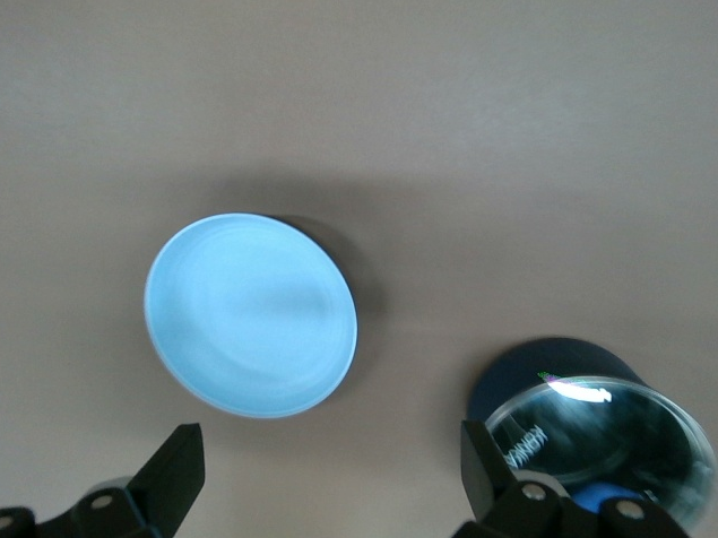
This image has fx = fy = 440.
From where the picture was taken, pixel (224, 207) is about 40.1 cm away.
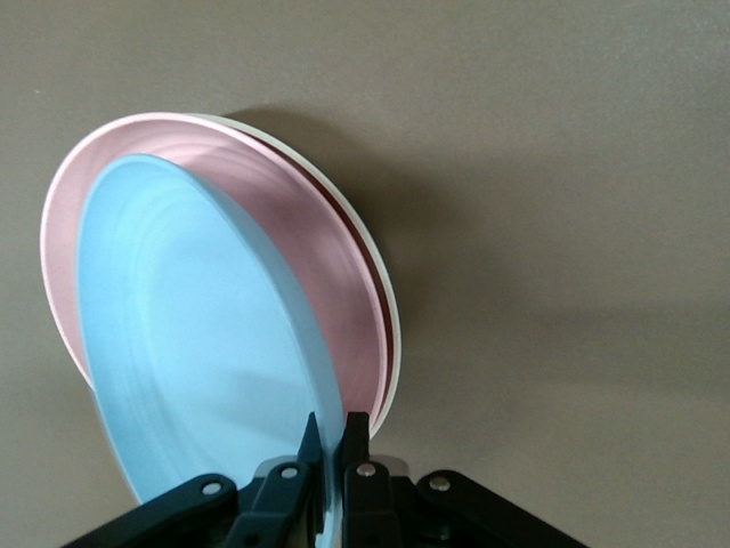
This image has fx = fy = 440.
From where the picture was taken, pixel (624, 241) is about 17.0 cm away.
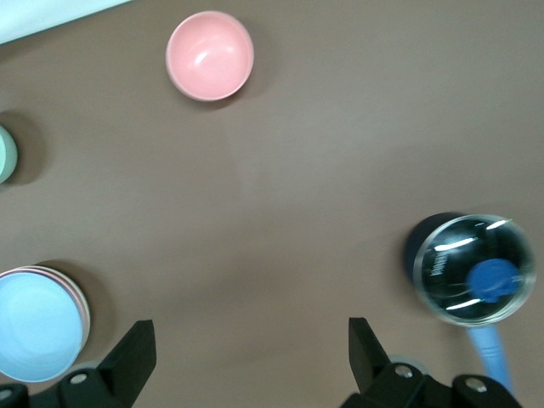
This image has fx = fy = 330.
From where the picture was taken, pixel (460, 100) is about 54.7 cm away.
